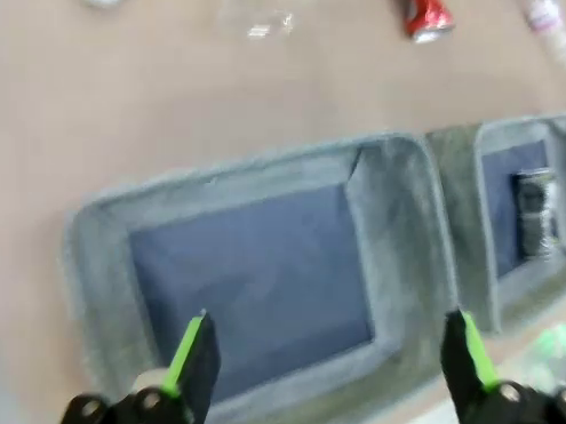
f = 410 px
the point at (130, 422) depth value (centimetres):
9
Euclidean distance the point at (54, 145) to the point at (417, 391) (centimetres):
37
estimated depth of the point at (390, 160) (centimetres):
36
estimated depth of the point at (54, 145) (centimetres):
30
